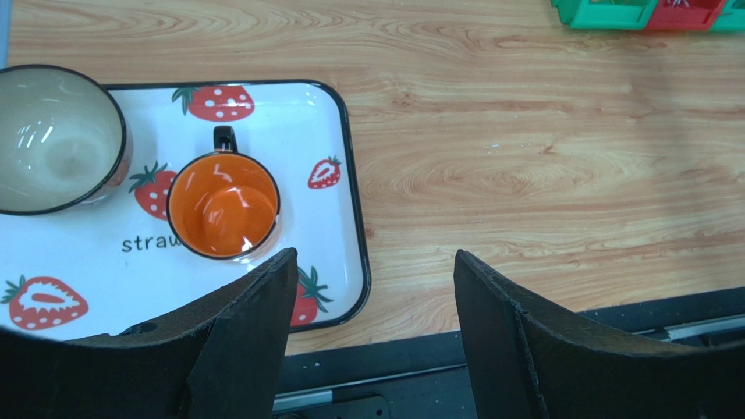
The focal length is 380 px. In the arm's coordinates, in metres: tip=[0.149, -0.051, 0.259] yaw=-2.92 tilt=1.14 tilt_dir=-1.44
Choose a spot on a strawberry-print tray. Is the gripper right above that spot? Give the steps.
Strawberry-print tray: pixel (102, 271)
Going straight down, the gripper lands at: (328, 291)
Offset right in the image ≈ -0.212 m
Offset up in the image ≈ 0.013 m
Image right, in the arm's axes = (cos(yaw), sin(yaw)) = (cos(-2.92), sin(-2.92)) = (-0.976, -0.220)
Image up, in the arm's axes = (-sin(yaw), cos(yaw)) = (0.220, -0.976)
Move = offset right · image right + offset up · image up = -0.212 · (-0.976, -0.220) + 0.013 · (0.220, -0.976) = (0.210, 0.034) m
Goal = tip + move = (0.149, -0.051) + (0.210, 0.034) = (0.359, -0.017) m
Distance to move = √(0.210² + 0.034²) = 0.213 m
Lined up (within 0.02 m)? 0.213 ≥ 0.02, so no
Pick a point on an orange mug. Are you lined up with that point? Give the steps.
Orange mug: pixel (223, 192)
Going straight down, the gripper lands at: (328, 291)
Offset right in the image ≈ -0.109 m
Offset up in the image ≈ 0.092 m
Image right, in the arm's axes = (cos(yaw), sin(yaw)) = (cos(-2.92), sin(-2.92)) = (-0.976, -0.220)
Image up, in the arm's axes = (-sin(yaw), cos(yaw)) = (0.220, -0.976)
Move = offset right · image right + offset up · image up = -0.109 · (-0.976, -0.220) + 0.092 · (0.220, -0.976) = (0.127, -0.066) m
Goal = tip + move = (0.149, -0.051) + (0.127, -0.066) = (0.276, -0.117) m
Distance to move = √(0.127² + (-0.066)²) = 0.143 m
Lined up (within 0.02 m)? 0.143 ≥ 0.02, so no
